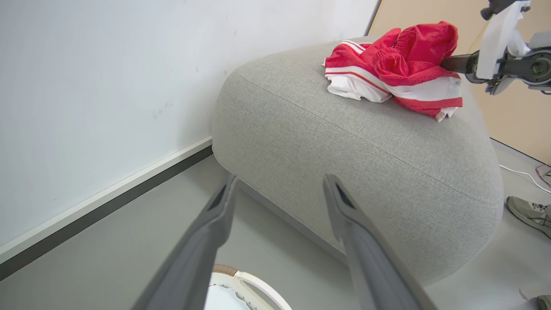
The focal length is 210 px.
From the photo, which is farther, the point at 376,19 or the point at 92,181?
the point at 376,19

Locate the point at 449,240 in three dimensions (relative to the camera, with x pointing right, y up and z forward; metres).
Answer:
(0.256, -0.113, 0.298)

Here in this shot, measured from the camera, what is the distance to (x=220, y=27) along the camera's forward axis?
0.482m

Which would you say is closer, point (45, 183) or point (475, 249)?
point (475, 249)

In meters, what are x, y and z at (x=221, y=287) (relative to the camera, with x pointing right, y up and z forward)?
(-0.088, -0.202, 0.337)

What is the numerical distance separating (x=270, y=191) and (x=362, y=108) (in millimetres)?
243

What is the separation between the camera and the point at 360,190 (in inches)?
13.15

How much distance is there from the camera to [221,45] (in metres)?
0.516

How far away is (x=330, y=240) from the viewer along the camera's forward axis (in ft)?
1.376

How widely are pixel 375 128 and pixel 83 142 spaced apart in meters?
0.512

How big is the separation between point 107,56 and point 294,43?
613mm

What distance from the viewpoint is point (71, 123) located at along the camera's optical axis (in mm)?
339

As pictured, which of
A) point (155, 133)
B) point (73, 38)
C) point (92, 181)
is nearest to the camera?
point (73, 38)

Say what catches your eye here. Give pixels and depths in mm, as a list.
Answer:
- red-and-white clothing (396, 64): 326 mm
- grey seat (366, 142): 327 mm

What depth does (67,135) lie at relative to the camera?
1.124ft

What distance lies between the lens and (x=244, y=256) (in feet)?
1.576

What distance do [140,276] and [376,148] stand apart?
50.0 cm

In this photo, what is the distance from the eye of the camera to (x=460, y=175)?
11.72 inches
